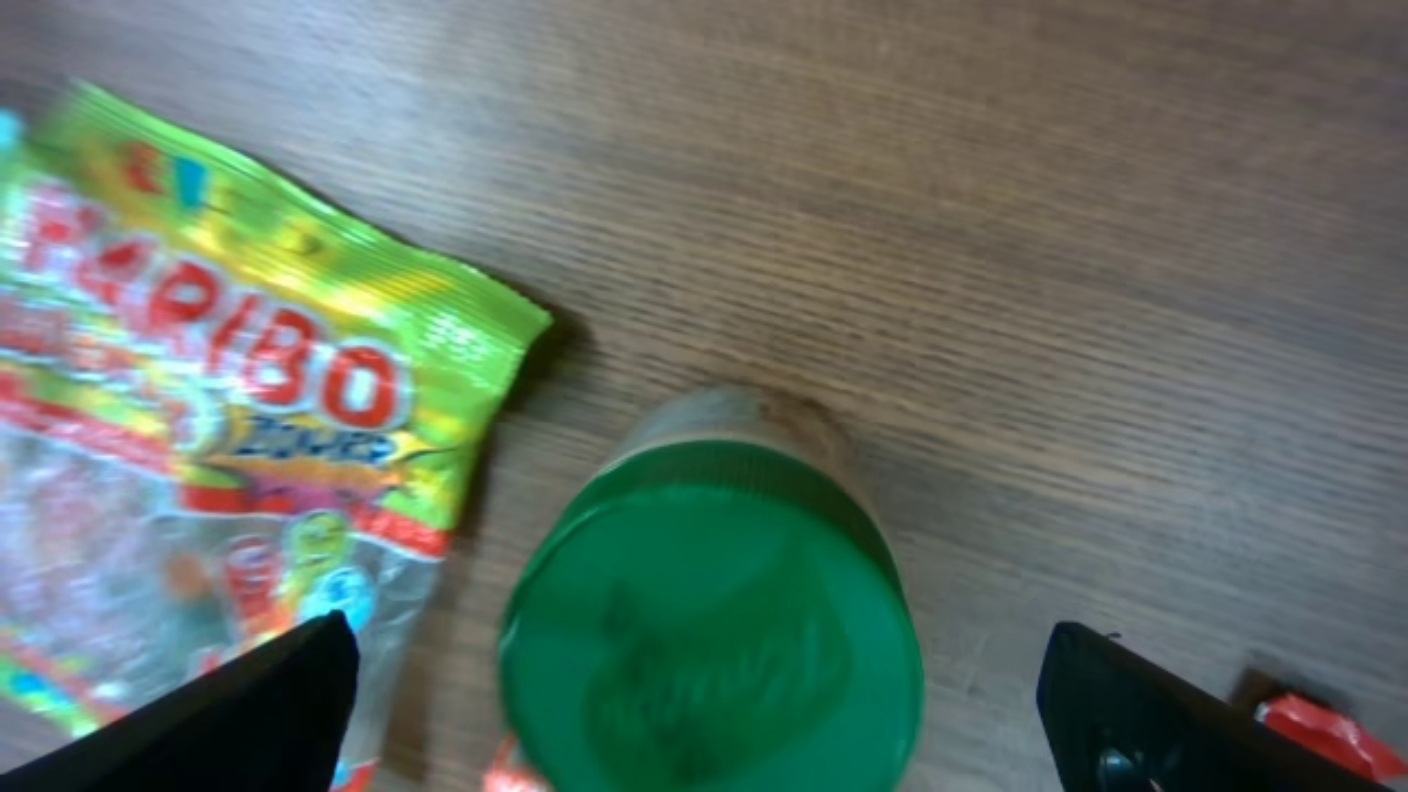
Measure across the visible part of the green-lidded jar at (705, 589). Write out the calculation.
Actual span ≈ 5.8 cm
Edges: (515, 589), (900, 589)
Span in pixels = 900 − 515 = 385 px
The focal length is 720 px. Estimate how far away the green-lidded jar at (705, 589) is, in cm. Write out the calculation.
Depth = focal length × actual span ÷ span in pixels = 720 × 5.8 ÷ 385 = 10.8 cm
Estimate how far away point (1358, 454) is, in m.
0.174
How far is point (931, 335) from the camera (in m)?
0.180
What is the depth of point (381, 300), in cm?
17.2
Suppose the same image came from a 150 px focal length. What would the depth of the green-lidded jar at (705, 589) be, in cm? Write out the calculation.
Depth = focal length × actual span ÷ span in pixels = 150 × 5.8 ÷ 385 = 2.3 cm
